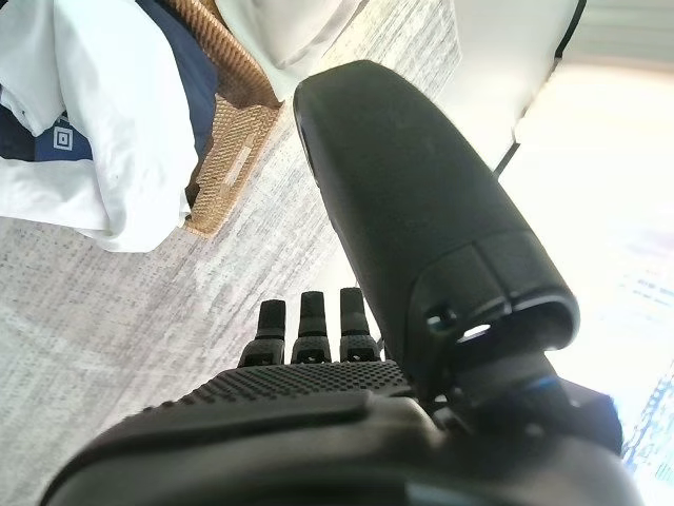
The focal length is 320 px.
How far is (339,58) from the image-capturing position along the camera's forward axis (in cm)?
111.2

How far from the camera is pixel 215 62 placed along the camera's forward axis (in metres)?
0.52

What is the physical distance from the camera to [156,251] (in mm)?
915

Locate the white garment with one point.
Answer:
(100, 147)

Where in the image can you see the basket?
[226, 158]

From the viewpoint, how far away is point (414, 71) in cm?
142.9
